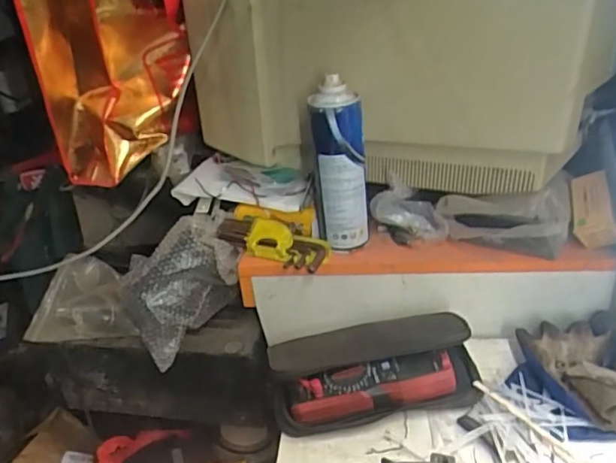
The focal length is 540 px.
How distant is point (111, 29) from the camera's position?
2.361 feet

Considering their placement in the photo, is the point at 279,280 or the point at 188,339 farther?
the point at 188,339

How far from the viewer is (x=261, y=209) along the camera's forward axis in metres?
0.731

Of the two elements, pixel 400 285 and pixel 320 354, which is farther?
pixel 400 285

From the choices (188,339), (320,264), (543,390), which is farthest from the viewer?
(188,339)

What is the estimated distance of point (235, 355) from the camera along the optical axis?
0.739 meters

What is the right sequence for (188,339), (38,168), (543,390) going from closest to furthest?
(543,390) < (188,339) < (38,168)

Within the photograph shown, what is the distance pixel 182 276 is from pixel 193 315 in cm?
5.8

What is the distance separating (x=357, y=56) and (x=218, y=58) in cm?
18.9

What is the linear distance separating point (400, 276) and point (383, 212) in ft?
0.299

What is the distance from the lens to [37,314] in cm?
82.1

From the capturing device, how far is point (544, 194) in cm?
61.2

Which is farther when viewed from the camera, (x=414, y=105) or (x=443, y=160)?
(x=414, y=105)

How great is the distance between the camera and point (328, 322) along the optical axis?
71.6cm

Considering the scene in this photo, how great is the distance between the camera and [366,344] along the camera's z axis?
616 mm

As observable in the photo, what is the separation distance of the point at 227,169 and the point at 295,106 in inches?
5.32

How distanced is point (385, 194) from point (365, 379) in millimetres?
238

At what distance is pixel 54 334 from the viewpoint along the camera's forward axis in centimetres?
79.5

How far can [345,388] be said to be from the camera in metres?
0.592

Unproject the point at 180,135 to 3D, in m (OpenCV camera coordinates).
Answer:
(-0.195, -0.147, 0.822)

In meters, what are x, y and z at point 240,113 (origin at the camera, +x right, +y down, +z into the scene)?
(-0.100, -0.174, 0.788)

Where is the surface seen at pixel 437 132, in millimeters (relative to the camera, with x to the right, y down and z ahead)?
(190, -145, 788)

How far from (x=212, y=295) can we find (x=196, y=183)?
0.529 feet
